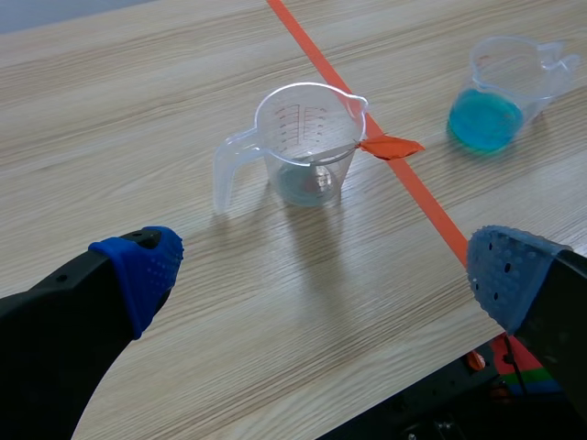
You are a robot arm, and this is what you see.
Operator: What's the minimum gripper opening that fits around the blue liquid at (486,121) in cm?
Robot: 7.2
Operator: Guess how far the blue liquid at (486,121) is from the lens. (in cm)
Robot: 37.7
